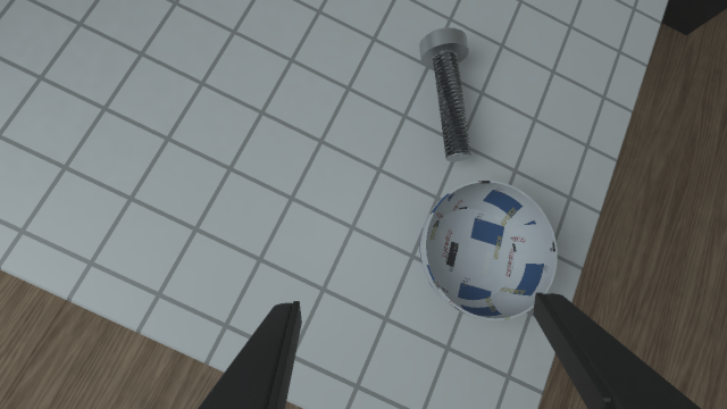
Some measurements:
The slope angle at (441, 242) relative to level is 0°.
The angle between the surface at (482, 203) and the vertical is 29°.
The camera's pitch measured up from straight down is 14°.
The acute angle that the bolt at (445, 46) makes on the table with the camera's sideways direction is 85°.
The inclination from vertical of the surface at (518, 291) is 23°.
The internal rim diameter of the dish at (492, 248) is 9.4 cm.
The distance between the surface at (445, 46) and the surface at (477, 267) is 17.2 cm.
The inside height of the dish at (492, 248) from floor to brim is 3.8 cm.
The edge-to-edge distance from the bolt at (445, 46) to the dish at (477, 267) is 2.4 cm.
